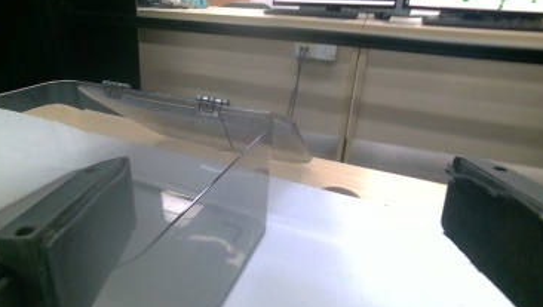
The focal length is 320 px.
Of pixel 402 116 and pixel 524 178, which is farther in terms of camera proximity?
pixel 402 116

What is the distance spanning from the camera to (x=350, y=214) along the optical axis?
0.976 feet

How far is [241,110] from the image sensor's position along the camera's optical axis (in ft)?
0.83

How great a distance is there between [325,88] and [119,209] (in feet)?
4.53

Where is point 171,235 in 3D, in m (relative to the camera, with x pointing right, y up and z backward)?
(-0.041, -0.033, -0.130)

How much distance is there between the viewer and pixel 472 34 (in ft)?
3.58

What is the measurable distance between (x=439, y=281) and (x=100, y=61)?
1421mm

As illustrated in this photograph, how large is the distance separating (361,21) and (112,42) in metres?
1.00

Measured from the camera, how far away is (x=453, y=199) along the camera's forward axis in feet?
0.29

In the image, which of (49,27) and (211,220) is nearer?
(211,220)

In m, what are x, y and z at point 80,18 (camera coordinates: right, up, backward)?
(-0.751, 0.532, -1.220)

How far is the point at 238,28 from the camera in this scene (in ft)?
3.44

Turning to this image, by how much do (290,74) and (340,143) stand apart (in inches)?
15.50

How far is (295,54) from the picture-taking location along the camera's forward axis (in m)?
1.36

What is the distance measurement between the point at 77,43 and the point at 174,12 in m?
0.42

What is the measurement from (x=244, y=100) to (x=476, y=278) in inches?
54.62

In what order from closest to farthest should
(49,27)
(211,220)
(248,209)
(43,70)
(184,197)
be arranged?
(211,220), (248,209), (184,197), (49,27), (43,70)

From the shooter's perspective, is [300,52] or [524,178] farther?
[300,52]

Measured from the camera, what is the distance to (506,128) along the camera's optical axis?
1268mm

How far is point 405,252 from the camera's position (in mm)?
257

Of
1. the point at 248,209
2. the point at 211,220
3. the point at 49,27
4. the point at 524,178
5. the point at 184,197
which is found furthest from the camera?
the point at 49,27

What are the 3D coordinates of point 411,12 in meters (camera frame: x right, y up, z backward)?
(0.632, 0.638, -1.459)

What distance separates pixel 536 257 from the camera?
0.215 ft
